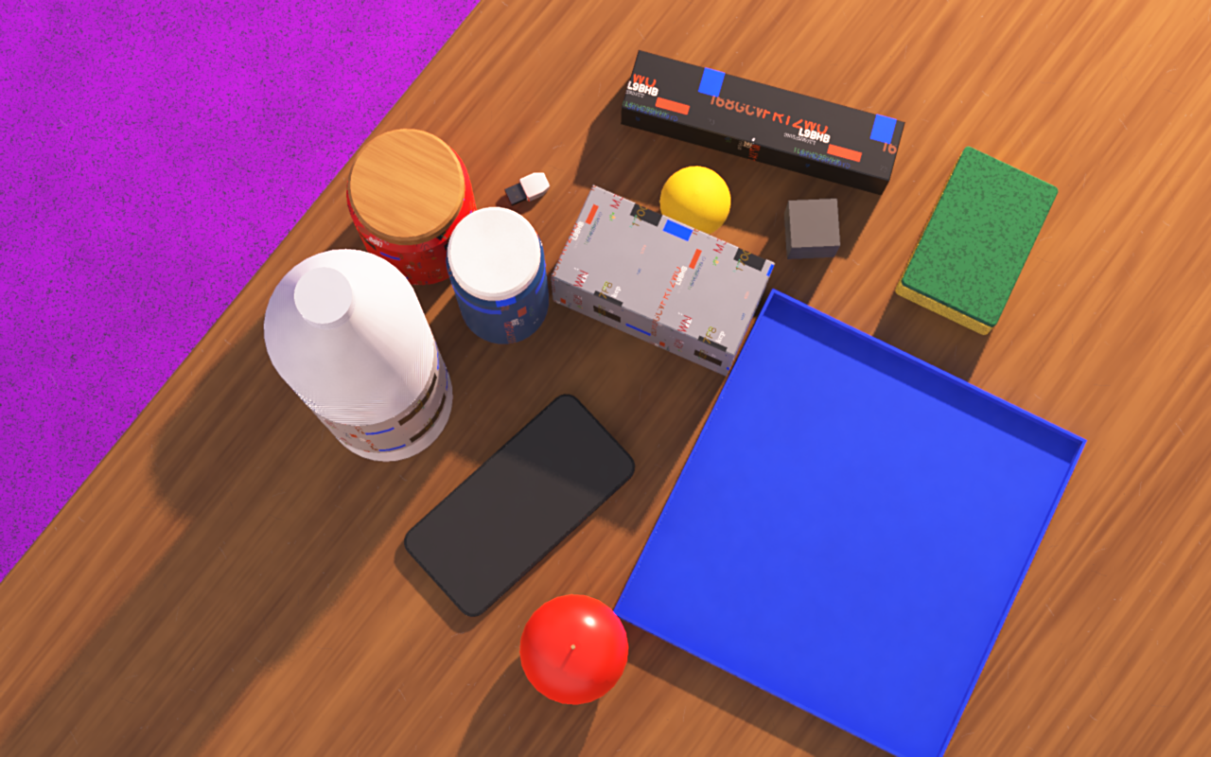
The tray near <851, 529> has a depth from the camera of four feet.
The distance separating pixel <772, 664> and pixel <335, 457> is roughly one foot.
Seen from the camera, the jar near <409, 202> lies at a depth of four feet.
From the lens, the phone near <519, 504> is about four feet away.
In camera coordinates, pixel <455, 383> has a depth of four feet.
